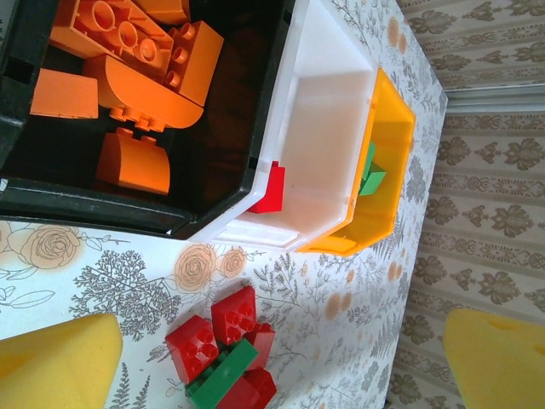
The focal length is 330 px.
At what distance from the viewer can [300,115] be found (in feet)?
1.057

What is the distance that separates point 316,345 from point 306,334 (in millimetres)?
38

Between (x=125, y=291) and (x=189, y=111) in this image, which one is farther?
(x=125, y=291)

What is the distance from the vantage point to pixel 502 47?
558 mm

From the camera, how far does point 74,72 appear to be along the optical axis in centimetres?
18.1

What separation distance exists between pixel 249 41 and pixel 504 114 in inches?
28.74

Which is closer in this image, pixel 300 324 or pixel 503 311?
pixel 300 324

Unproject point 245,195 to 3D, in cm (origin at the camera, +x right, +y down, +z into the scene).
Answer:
(-1.7, -0.6, 19.4)

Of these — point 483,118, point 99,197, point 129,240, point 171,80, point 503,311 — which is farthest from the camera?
point 483,118

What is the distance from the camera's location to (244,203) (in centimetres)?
20.1

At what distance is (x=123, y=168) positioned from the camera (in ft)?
0.590

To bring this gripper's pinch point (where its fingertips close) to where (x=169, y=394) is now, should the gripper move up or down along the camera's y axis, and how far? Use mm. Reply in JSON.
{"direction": "down", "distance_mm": 119}

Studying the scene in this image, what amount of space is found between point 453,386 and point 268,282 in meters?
0.605

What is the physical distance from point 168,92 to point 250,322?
0.664 ft

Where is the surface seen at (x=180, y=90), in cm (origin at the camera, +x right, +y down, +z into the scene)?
(-5.6, -6.8, 19.7)

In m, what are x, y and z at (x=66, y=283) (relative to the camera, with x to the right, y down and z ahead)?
(-0.125, 0.047, 0.196)

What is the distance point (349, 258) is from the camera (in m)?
0.481

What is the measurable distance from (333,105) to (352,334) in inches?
15.10

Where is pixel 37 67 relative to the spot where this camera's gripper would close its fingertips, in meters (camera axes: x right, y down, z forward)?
(-0.080, -0.079, 0.014)

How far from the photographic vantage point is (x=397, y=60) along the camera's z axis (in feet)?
1.651

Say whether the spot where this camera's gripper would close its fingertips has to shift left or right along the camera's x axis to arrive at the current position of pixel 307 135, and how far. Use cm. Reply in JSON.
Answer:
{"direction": "right", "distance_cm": 2.9}

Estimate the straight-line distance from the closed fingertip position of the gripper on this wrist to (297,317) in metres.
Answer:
0.322

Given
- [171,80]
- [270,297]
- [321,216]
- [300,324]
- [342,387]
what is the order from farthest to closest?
1. [342,387]
2. [300,324]
3. [270,297]
4. [321,216]
5. [171,80]

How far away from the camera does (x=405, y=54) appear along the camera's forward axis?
0.525 meters

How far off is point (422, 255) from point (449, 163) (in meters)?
0.223

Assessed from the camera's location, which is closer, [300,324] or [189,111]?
[189,111]

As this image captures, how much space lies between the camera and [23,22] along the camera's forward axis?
10.3 cm
